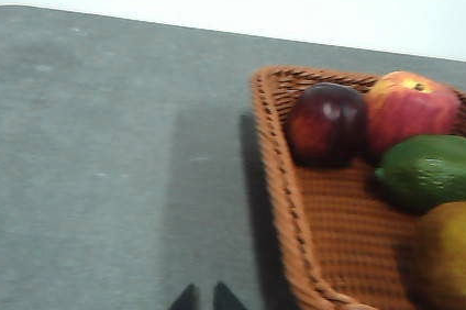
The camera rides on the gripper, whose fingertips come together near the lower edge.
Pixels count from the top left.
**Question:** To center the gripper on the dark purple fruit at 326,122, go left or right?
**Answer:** right

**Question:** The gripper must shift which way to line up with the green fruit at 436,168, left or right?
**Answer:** right

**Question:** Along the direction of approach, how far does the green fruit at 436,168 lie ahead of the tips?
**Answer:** roughly 8.3 inches

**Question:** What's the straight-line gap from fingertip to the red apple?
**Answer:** roughly 11.9 inches

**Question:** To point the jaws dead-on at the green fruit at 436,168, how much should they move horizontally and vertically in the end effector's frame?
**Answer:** right: 6.0 inches / down: 1.6 inches

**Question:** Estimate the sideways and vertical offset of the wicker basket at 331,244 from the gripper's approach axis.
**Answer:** right: 3.1 inches / down: 3.1 inches

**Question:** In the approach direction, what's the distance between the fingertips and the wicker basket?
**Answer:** roughly 7.0 inches

